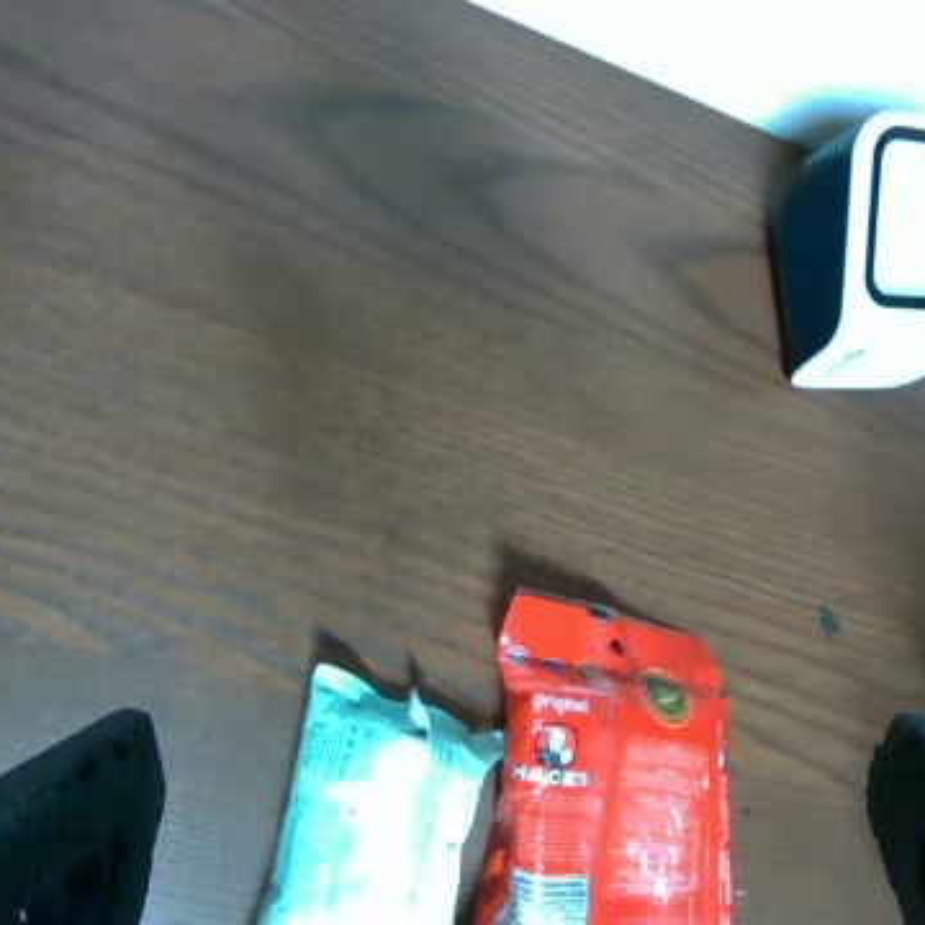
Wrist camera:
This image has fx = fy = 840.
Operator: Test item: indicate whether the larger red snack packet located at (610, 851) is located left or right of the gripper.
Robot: Right.
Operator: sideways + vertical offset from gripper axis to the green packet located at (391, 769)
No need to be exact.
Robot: Left: 2 in, down: 7 in.
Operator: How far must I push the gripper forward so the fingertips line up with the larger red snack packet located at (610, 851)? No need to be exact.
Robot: Roughly 6 in.
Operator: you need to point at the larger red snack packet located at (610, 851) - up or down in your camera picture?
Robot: Down.
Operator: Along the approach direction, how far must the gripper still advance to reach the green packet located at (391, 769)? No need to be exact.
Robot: Roughly 6 in.
